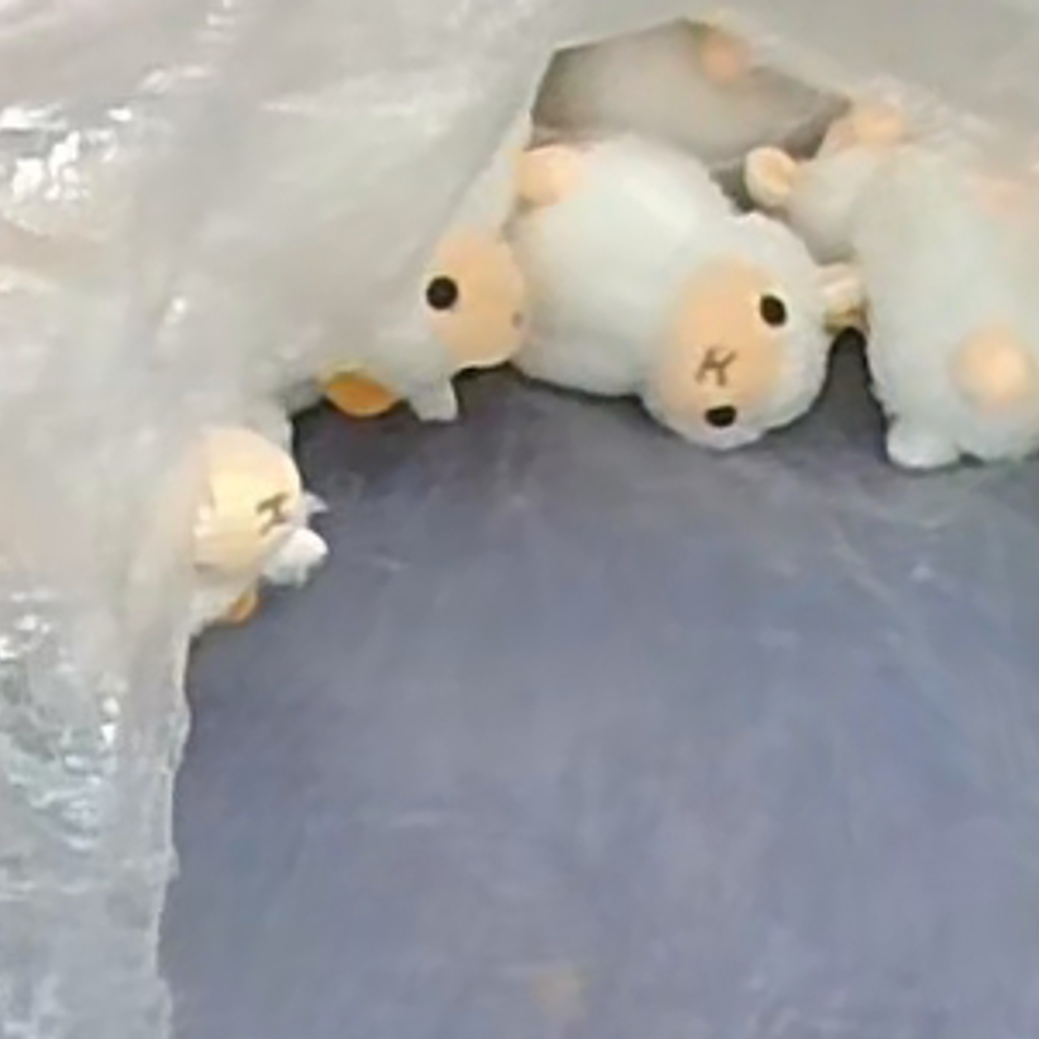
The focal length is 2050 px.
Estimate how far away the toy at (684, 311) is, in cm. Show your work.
Edges: (519, 166), (858, 304)
True size ≈ 9.7 cm
Size in pixels = √((858 − 519)² + (304 − 166)²) = 366 px
Depth = focal length × true size / size in pixels = 2050 × 9.7 / 366 = 54.3 cm
